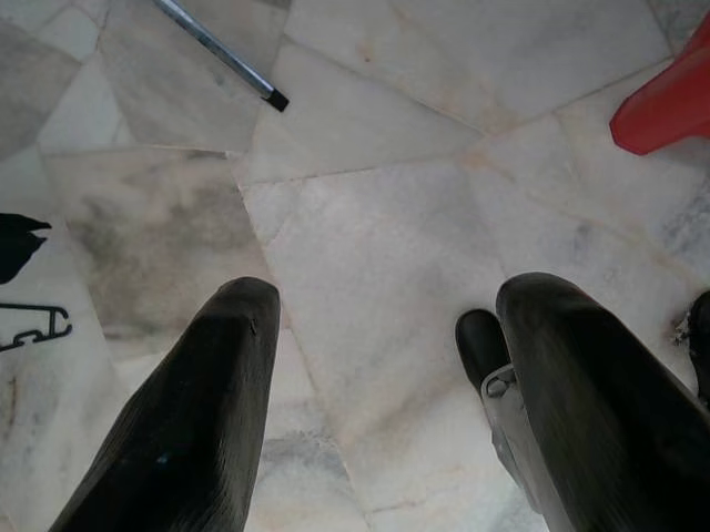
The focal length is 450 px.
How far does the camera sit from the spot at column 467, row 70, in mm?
641mm

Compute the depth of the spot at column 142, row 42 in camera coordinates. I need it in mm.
727mm

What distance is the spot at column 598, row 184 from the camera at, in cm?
61.4cm

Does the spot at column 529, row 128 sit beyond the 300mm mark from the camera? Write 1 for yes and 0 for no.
1

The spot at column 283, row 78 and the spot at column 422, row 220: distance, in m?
0.301m

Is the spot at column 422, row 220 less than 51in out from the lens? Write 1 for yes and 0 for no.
1

